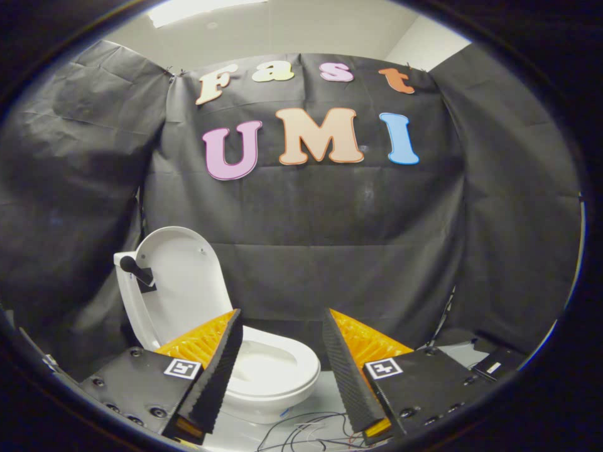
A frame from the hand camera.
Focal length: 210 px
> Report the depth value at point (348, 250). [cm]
82.2
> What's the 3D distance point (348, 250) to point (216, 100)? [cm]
106.4
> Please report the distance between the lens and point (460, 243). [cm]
76.3
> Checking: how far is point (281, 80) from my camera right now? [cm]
76.8
